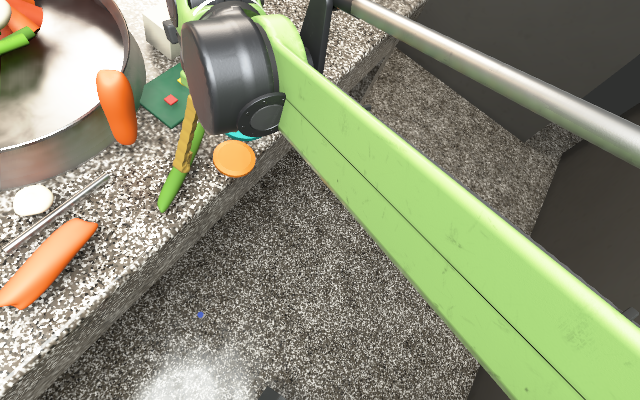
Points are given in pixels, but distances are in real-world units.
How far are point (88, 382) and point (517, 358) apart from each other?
144.8cm

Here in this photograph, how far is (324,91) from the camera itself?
0.265 metres

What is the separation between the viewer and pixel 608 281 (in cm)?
132.0

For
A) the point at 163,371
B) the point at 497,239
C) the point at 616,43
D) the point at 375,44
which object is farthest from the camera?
the point at 616,43

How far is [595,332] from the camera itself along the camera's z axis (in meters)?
0.139

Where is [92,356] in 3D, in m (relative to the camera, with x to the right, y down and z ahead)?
(-0.758, 0.521, 1.267)

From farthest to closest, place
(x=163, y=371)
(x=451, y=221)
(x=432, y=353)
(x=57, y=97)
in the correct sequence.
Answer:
(x=432, y=353) > (x=163, y=371) > (x=57, y=97) > (x=451, y=221)

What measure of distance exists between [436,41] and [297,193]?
153.0 cm

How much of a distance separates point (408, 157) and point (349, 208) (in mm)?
85

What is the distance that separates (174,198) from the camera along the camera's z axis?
2.464 feet

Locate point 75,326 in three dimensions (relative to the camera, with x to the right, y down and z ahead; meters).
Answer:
(-0.398, 0.206, 0.620)

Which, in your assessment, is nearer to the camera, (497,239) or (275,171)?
(497,239)

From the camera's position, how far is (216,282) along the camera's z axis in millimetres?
1482

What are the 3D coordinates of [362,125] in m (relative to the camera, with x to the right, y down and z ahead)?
(0.026, -0.046, 0.235)

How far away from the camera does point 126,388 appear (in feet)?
4.115

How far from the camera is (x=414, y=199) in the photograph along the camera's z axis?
210 mm

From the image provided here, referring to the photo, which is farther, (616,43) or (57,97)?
(616,43)

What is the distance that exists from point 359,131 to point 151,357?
1.364 m

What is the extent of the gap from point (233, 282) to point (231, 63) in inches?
51.26

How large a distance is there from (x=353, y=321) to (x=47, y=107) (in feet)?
4.134

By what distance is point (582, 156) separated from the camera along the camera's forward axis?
7.051ft

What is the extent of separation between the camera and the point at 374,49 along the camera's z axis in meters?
1.142

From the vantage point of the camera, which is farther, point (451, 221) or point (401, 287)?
point (401, 287)
